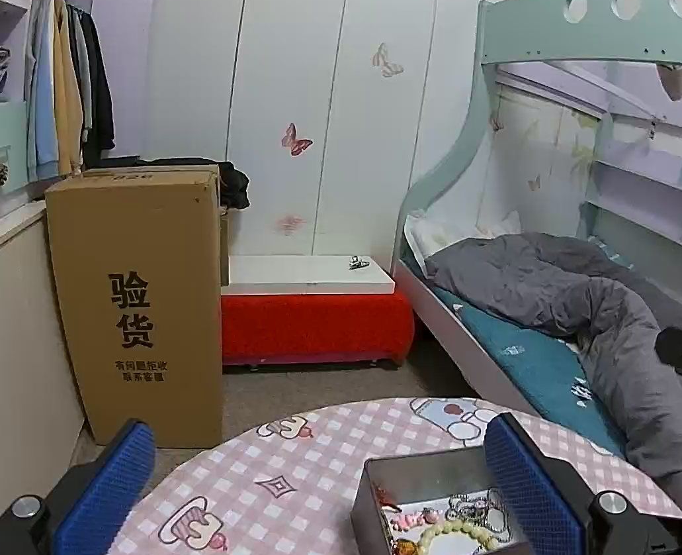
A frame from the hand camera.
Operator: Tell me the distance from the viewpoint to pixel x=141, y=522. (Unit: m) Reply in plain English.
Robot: In this image, the depth of pixel x=141, y=522 is roughly 0.242 m.
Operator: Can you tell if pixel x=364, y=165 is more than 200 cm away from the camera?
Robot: no
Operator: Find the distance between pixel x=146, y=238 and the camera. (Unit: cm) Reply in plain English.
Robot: The z-distance from the camera to pixel x=146, y=238 is 88.2 cm.
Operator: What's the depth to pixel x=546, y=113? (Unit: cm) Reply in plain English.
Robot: In camera coordinates, pixel x=546, y=113 has a depth of 174.6 cm.
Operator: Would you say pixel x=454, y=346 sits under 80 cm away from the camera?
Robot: no
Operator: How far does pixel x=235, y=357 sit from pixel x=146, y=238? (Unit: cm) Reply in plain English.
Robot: The segment joining pixel x=146, y=238 and pixel x=235, y=357 has a length of 70.0 cm.
